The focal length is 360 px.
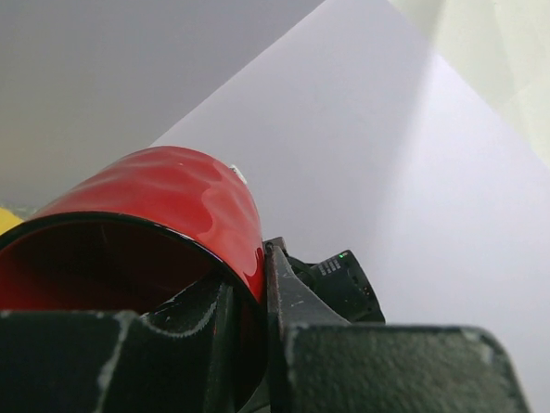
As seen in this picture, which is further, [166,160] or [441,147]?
[441,147]

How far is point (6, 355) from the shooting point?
0.102 feet

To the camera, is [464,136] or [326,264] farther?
[464,136]

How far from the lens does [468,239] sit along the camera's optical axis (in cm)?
67.5

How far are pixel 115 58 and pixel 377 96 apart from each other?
0.505m

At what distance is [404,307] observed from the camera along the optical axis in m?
0.674

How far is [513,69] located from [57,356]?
0.891 metres

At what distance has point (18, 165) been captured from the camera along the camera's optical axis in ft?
2.119

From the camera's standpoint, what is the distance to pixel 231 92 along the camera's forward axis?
827 millimetres

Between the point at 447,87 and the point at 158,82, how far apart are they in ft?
1.895

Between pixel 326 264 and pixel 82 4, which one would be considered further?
pixel 82 4

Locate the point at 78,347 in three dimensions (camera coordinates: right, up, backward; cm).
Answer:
(-1.7, -1.3, -3.2)

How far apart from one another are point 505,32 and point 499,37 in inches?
0.60

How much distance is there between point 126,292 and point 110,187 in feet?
0.221

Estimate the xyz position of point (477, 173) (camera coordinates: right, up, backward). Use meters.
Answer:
(0.386, 0.064, -0.693)

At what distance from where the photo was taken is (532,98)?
27.59 inches

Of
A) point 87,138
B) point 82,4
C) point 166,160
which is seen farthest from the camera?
point 87,138

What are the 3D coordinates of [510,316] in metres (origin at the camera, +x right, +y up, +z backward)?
(0.418, -0.196, -0.640)

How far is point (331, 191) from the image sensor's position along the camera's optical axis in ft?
2.430

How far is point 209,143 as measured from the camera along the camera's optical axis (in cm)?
81.4

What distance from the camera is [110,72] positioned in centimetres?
61.9

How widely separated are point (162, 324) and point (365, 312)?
24.2cm

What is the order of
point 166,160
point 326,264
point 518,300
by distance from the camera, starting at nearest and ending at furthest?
1. point 166,160
2. point 326,264
3. point 518,300
